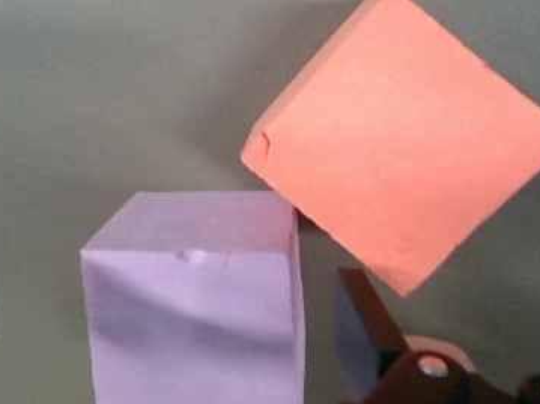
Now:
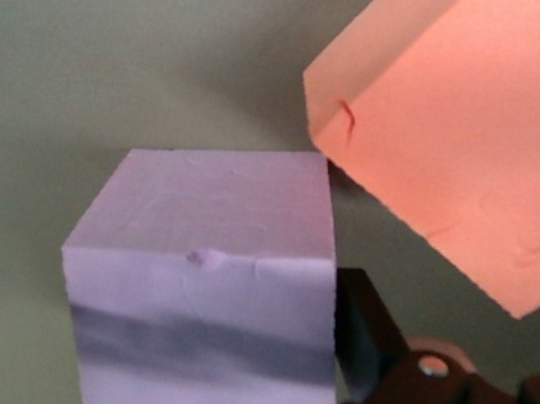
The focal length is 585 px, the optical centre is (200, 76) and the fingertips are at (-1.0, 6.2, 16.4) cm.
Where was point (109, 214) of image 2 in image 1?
[117, 230]
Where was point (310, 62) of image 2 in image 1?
[260, 115]
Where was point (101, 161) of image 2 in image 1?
[112, 201]
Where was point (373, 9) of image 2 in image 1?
[302, 72]
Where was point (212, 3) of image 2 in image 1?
[183, 72]
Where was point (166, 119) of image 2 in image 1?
[155, 167]
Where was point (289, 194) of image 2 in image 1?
[259, 217]
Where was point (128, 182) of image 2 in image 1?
[134, 212]
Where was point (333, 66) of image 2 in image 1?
[267, 112]
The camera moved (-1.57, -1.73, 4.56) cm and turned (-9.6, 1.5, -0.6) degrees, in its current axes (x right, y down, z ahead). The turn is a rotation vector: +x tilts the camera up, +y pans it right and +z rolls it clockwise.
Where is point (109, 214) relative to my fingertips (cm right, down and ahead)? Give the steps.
Match in image 1: (117, 230)
Lens distortion: small
With the camera's turn undone = (117, 230) rotated by (9.6, -1.5, 0.6) degrees = (103, 128)
Parallax in y = 128 - 214 = -86 px
Pixels from centre = 128 - 76 = 52 px
Depth = (focal length × move down - pixels from centre × move ahead) / parallax = (585 × (-1.73) - 52 × 4.56) / (-86) = (-1012.05 - 237.12) / (-86) = -1249.17 / (-86) = 14.5 cm
Right of the camera = (x - centre x) × depth / focal length = (109 - 200) × 14.5 / 585 = -2.3 cm
Down from the camera = (y - centre y) × depth / focal length = (214 - 76) × 14.5 / 585 = 3.4 cm
From the fingertips = (right, down, depth) - fingertips = (-2.3, 3.4, 14.5) - (-1.0, 6.2, 16.4) = (-1.3, -2.8, -1.9) cm
Is that point where the fingertips would close? no
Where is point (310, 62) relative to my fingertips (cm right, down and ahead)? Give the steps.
Match in image 1: (260, 115)
Lens distortion: small
With the camera's turn undone = (260, 115) rotated by (9.6, -1.5, 0.6) degrees = (245, 17)
Parallax in x = 245 - 310 = -65 px
Pixels from centre = 245 - 200 = 45 px
Depth = (focal length × move right - pixels from centre × move ahead) / parallax = (585 × (-1.57) - 45 × 4.56) / (-65) = (-918.45 - 205.2) / (-65) = -1123.65 / (-65) = 17.3 cm
Right of the camera = (x - centre x) × depth / focal length = (310 - 200) × 17.3 / 585 = 3.3 cm
Down from the camera = (y - centre y) × depth / focal length = (62 - 76) × 17.3 / 585 = -0.4 cm
From the fingertips = (right, down, depth) - fingertips = (3.3, -0.4, 17.3) - (-1.0, 6.2, 16.4) = (4.3, -6.6, 0.9) cm
Is that point where the fingertips would close? no
